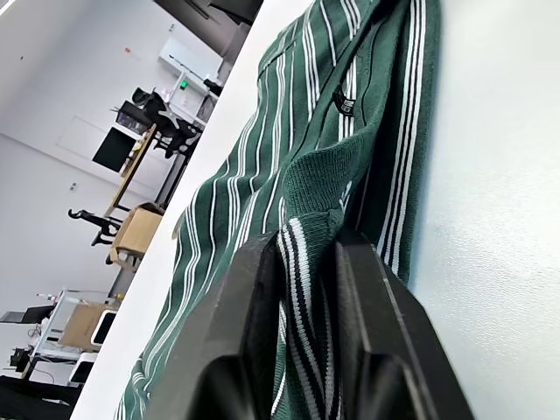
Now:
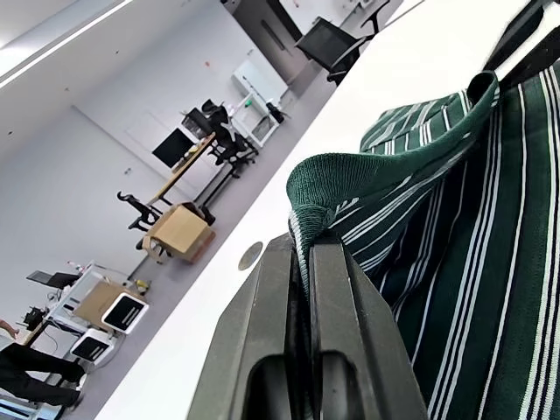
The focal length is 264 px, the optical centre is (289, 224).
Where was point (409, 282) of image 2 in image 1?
moved
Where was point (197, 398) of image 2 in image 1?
on the gripper
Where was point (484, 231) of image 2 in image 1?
moved
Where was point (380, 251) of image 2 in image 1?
moved
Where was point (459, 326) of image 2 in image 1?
moved
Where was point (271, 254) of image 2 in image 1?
on the gripper
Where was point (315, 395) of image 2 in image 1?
on the gripper
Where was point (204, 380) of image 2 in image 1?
on the gripper
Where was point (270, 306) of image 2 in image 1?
on the gripper
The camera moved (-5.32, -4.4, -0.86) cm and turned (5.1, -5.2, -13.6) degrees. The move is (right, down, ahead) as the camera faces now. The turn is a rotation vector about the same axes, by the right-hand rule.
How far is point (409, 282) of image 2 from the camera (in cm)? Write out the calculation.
Same point in image 1: it moved, so can't triangulate
Estimated depth ≈ 18.7 cm
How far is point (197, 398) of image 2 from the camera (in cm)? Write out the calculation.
Same point in image 1: it moves with the camera, so can't triangulate
Estimated depth ≈ 5.3 cm
